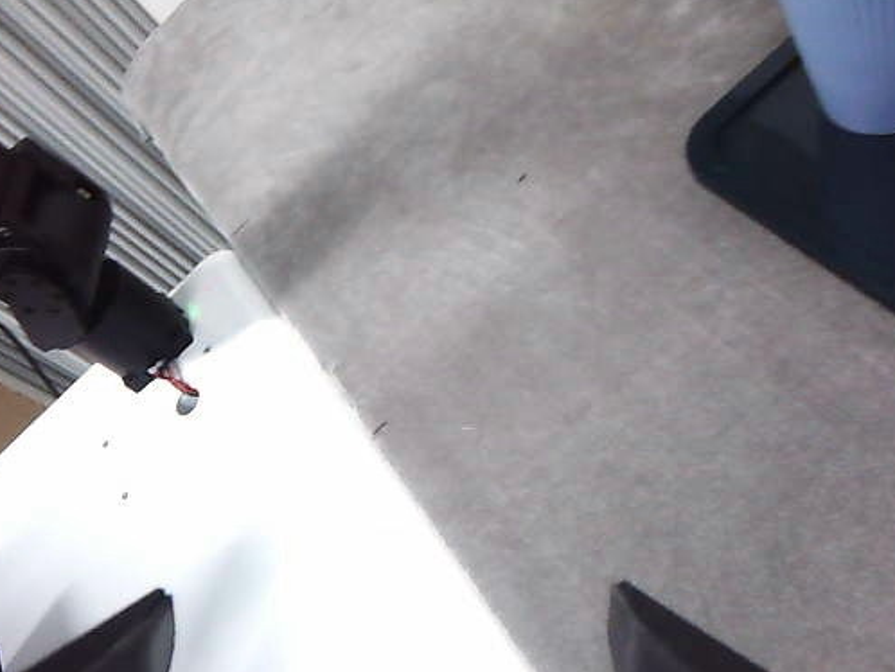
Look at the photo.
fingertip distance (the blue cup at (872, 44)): 29 cm.
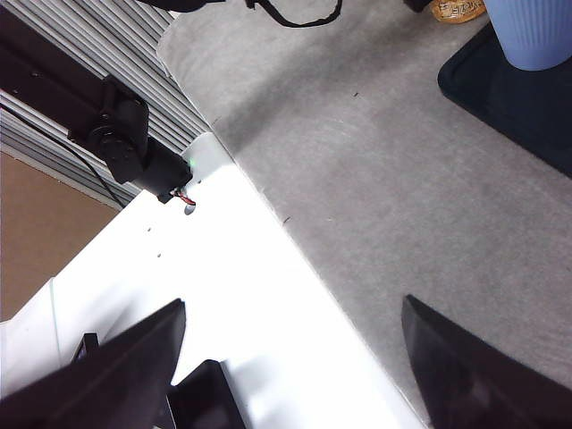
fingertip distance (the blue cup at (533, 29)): 29 cm.
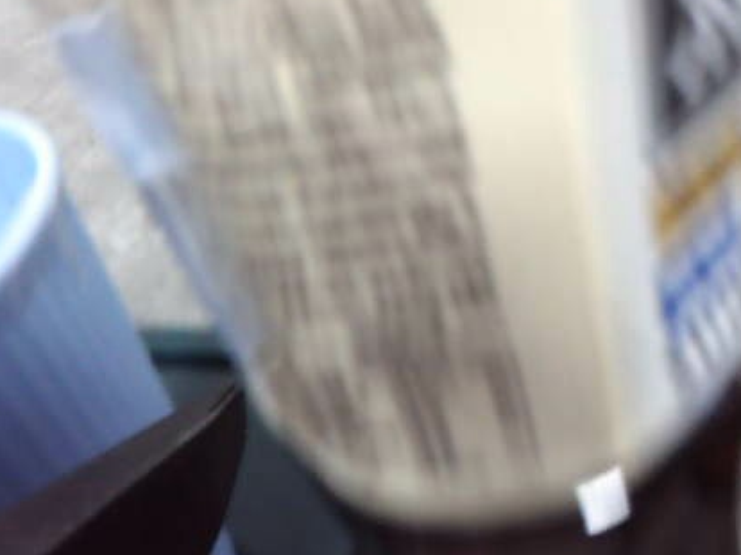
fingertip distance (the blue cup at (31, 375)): 6 cm.
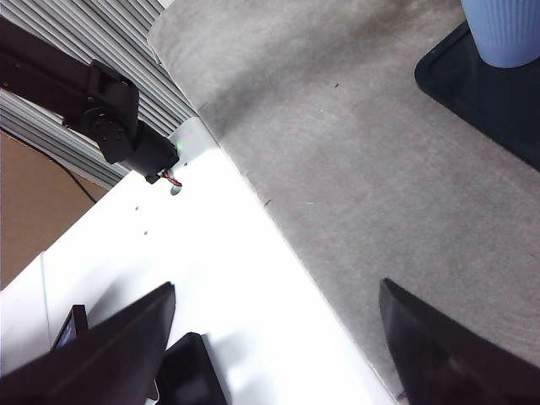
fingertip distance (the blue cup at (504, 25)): 29 cm.
